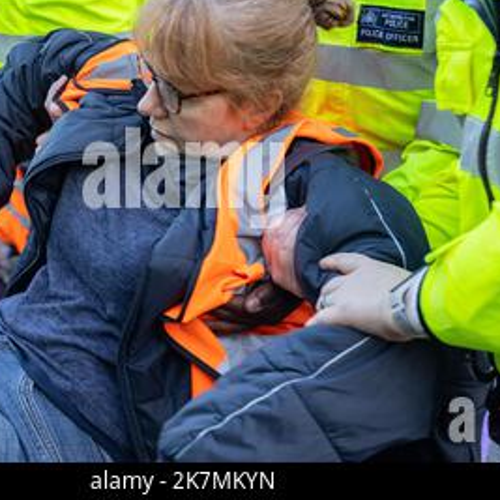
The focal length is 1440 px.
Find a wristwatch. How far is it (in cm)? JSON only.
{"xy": [409, 306], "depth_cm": 200.7}
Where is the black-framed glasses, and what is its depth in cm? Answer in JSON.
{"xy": [173, 92], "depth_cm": 240.4}
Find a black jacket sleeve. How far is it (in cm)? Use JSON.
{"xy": [17, 117], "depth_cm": 280.3}
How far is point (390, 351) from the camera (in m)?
2.05
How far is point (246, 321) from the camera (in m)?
2.30
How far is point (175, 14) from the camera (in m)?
2.37
